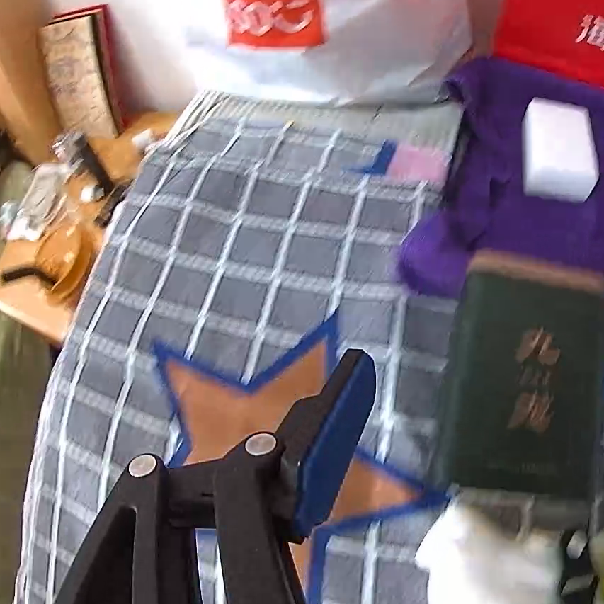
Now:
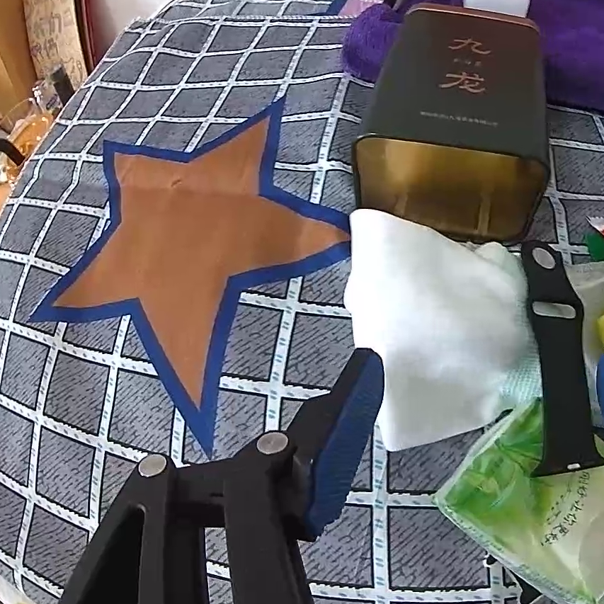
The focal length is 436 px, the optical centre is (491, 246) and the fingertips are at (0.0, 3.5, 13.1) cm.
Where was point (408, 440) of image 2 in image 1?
out of view
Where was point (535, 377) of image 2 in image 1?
out of view
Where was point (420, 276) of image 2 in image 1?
[486, 593]
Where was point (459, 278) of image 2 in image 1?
[510, 581]
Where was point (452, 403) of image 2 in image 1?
out of view
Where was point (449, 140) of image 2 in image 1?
[513, 487]
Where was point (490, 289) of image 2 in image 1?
[532, 585]
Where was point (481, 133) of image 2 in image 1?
[542, 482]
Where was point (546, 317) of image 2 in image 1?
[571, 592]
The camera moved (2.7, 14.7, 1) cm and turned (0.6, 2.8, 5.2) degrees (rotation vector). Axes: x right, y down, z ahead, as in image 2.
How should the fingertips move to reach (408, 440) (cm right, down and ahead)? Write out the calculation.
In image 1: out of view, so can't triangulate
Estimated depth ≈ 14.3 cm
Right of the camera ≈ -3.0 cm
Down from the camera ≈ 6.9 cm
Offset = (right, down, depth) − fingertips = (-3.0, 6.9, 14.3) − (0.0, 3.5, 13.1) = (-3.0, 3.4, 1.2) cm
Between the fingers? no
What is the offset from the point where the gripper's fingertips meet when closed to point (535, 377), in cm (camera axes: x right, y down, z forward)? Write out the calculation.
In image 1: out of view, so can't triangulate
Estimated depth ≈ 15.3 cm
Right of the camera = (x − centre x) × depth ÷ focal length = (535 − 491) × 15.3 ÷ 436 = 1.5 cm
Down from the camera = (y − centre y) × depth ÷ focal length = (377 − 246) × 15.3 ÷ 436 = 4.6 cm
Offset = (right, down, depth) − fingertips = (1.5, 4.6, 15.3) − (0.0, 3.5, 13.1) = (1.5, 1.1, 2.2) cm
Between the fingers? no
